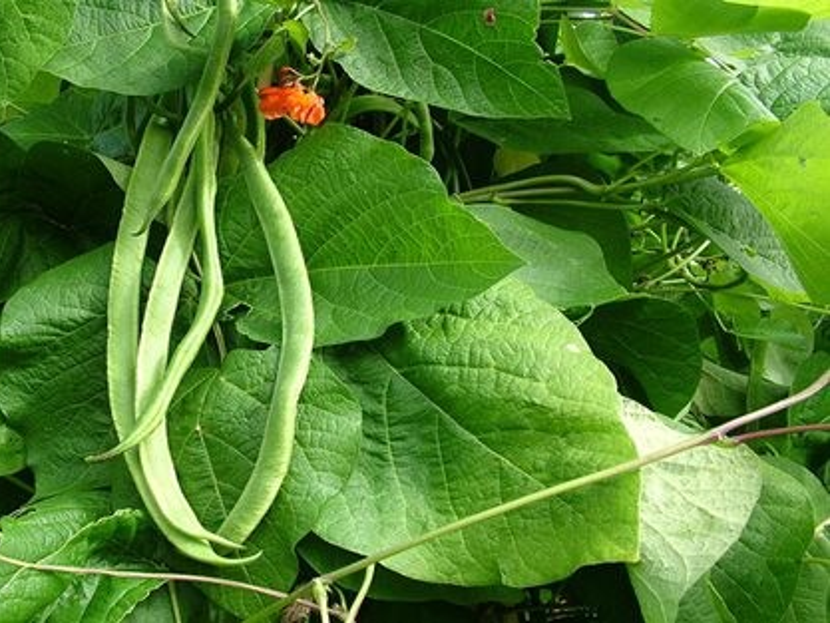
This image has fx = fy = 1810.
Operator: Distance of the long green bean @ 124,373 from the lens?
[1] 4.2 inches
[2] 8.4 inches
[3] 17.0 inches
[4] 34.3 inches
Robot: [4]
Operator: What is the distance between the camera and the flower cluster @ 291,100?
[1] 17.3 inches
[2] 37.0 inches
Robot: [2]
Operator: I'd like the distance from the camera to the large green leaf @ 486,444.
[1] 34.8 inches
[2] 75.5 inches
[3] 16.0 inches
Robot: [1]
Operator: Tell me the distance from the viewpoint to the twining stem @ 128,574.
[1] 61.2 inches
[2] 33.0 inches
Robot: [2]
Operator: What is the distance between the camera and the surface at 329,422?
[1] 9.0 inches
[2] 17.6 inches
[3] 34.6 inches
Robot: [3]
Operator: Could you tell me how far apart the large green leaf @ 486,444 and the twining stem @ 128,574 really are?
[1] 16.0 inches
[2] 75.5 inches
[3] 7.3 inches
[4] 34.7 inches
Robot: [3]
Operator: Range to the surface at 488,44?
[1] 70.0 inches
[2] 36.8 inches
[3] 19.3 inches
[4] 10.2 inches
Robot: [2]
